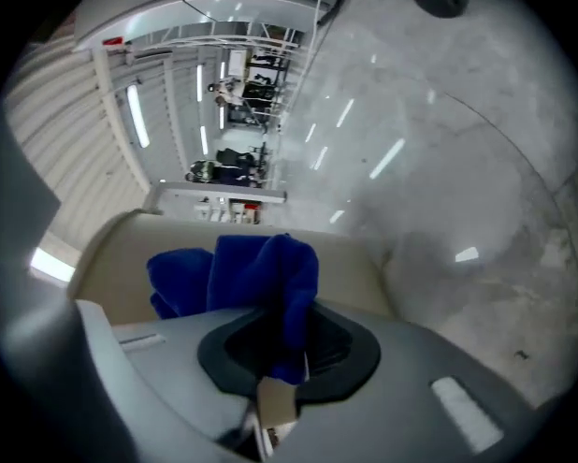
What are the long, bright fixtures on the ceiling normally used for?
They are normally used to light the interior of a building.
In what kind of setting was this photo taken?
A large indoor warehouse or workshop
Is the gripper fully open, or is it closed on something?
Closed on something
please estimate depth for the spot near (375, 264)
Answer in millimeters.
195 millimeters.
